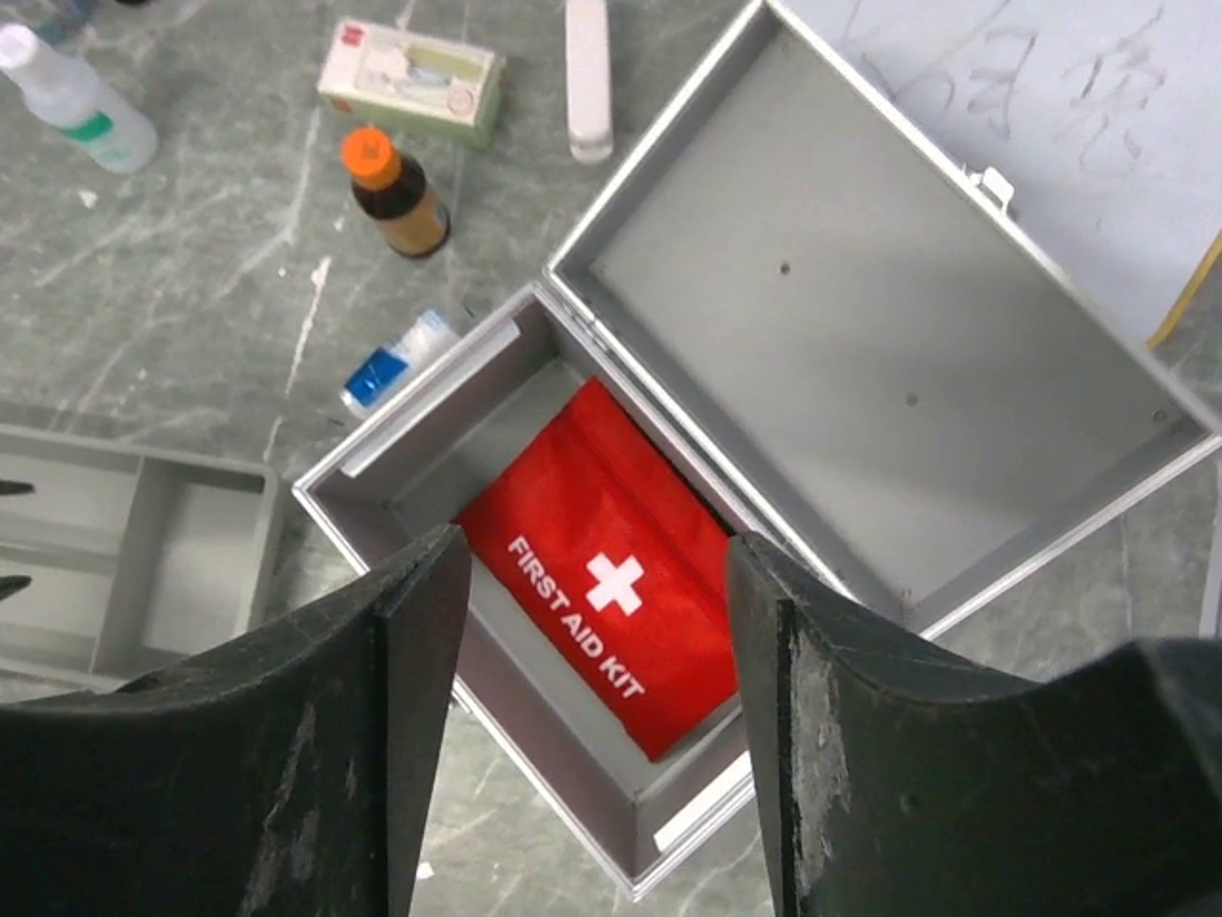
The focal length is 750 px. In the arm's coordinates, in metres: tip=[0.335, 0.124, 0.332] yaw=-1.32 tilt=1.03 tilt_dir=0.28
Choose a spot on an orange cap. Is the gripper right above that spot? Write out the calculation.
Orange cap: at (371, 157)
Going straight down, the gripper lands at: (643, 555)
Error right in the image ≈ -0.149 m
Error up in the image ≈ 0.216 m
Image right, in the arm's axes = (cos(yaw), sin(yaw)) = (cos(-1.32), sin(-1.32)) = (0.248, -0.969)
Image up, in the arm's axes = (-sin(yaw), cos(yaw)) = (0.969, 0.248)
Move = error right · image right + error up · image up = -0.149 · (0.248, -0.969) + 0.216 · (0.969, 0.248) = (0.172, 0.198) m
New position = tip + move = (0.335, 0.124) + (0.172, 0.198) = (0.507, 0.322) m
Distance to move = √(0.172² + 0.198²) = 0.262 m
Lined up (within 0.02 m)? 0.262 ≥ 0.02, so no
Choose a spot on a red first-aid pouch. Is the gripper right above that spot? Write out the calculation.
Red first-aid pouch: at (592, 530)
Going straight down, the gripper lands at: (643, 555)
Error right in the image ≈ -0.028 m
Error up in the image ≈ 0.014 m
Image right, in the arm's axes = (cos(yaw), sin(yaw)) = (cos(-1.32), sin(-1.32)) = (0.248, -0.969)
Image up, in the arm's axes = (-sin(yaw), cos(yaw)) = (0.969, 0.248)
Move = error right · image right + error up · image up = -0.028 · (0.248, -0.969) + 0.014 · (0.969, 0.248) = (0.007, 0.031) m
New position = tip + move = (0.335, 0.124) + (0.007, 0.031) = (0.342, 0.155) m
Distance to move = √(0.007² + 0.031²) = 0.032 m
Lined up (within 0.02 m)? 0.032 ≥ 0.02, so no
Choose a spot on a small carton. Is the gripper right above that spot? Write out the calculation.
Small carton: at (405, 81)
Going straight down, the gripper lands at: (643, 555)
Error right in the image ≈ -0.155 m
Error up in the image ≈ 0.304 m
Image right, in the arm's axes = (cos(yaw), sin(yaw)) = (cos(-1.32), sin(-1.32)) = (0.248, -0.969)
Image up, in the arm's axes = (-sin(yaw), cos(yaw)) = (0.969, 0.248)
Move = error right · image right + error up · image up = -0.155 · (0.248, -0.969) + 0.304 · (0.969, 0.248) = (0.256, 0.226) m
New position = tip + move = (0.335, 0.124) + (0.256, 0.226) = (0.591, 0.350) m
Distance to move = √(0.256² + 0.226²) = 0.341 m
Lined up (within 0.02 m)? 0.341 ≥ 0.02, so no
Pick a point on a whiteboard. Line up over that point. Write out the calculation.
Whiteboard: at (1089, 100)
Going straight down, the gripper lands at: (643, 555)
Error right in the image ≈ 0.247 m
Error up in the image ≈ 0.250 m
Image right, in the arm's axes = (cos(yaw), sin(yaw)) = (cos(-1.32), sin(-1.32)) = (0.248, -0.969)
Image up, in the arm's axes = (-sin(yaw), cos(yaw)) = (0.969, 0.248)
Move = error right · image right + error up · image up = 0.247 · (0.248, -0.969) + 0.250 · (0.969, 0.248) = (0.304, -0.177) m
New position = tip + move = (0.335, 0.124) + (0.304, -0.177) = (0.639, -0.053) m
Distance to move = √(0.304² + (-0.177)²) = 0.352 m
Lined up before the move (within 0.02 m)? 0.352 ≥ 0.02, so no
